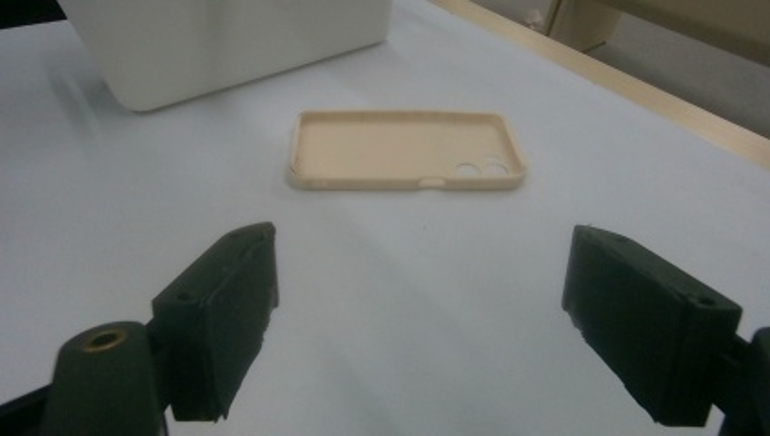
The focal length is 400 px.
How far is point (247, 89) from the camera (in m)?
0.341
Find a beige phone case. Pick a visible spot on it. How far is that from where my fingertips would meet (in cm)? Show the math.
Where the fingertips would meet: at (415, 248), depth ≈ 11.2 cm
Beige phone case: at (362, 149), depth ≈ 29.6 cm
Forward = object depth - fingertip depth = 29.6 - 11.2 = 18.4 cm
Right of the fingertips ≈ -2.5 cm
Down from the fingertips ≈ -6.1 cm
Distance = sqrt(forward^2 + right^2 + down^2) = sqrt(18.4^2 + (-2.5)^2 + (-6.1)^2) = 19.5 cm
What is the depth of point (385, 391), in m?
0.184
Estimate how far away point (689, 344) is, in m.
0.065
